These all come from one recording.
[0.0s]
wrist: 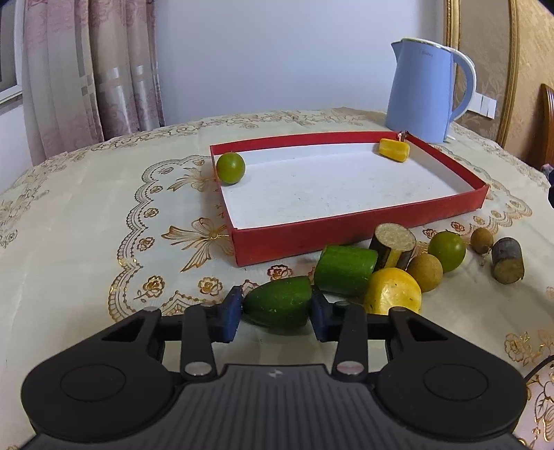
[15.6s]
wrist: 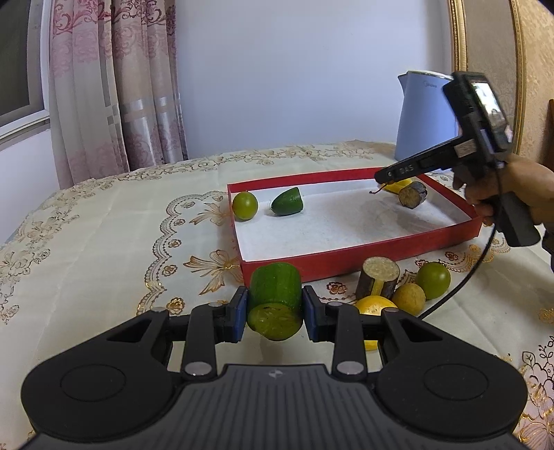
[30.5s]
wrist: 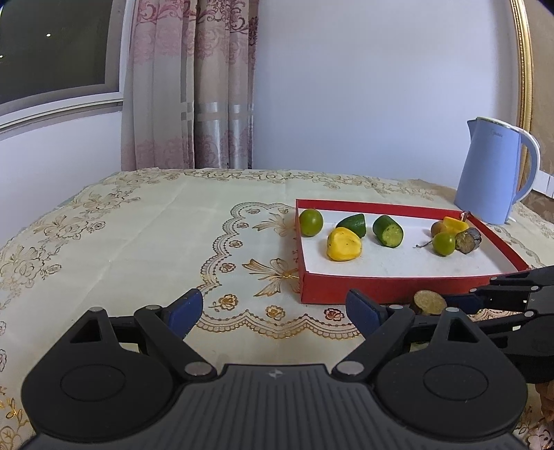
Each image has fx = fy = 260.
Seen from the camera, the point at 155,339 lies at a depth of 71 millimetres.
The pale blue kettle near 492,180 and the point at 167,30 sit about 1011 millimetres from each other.
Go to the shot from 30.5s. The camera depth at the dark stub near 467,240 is 300 millimetres.
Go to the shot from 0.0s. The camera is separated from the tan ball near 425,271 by 162 millimetres.
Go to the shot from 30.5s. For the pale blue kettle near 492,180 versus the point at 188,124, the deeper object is the point at 188,124.
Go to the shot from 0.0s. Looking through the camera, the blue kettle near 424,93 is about 422 millimetres away.
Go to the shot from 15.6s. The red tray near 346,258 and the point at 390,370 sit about 173 millimetres from each other.
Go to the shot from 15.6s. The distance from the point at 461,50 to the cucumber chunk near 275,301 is 1153 millimetres.
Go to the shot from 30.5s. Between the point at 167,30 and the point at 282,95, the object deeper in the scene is the point at 282,95.
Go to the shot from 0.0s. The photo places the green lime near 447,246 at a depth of 175 millimetres.
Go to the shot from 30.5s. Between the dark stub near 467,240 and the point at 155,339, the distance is 393 millimetres.
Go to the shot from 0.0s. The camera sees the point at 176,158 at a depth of 364 millimetres.
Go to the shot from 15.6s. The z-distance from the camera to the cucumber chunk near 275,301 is 125 millimetres.
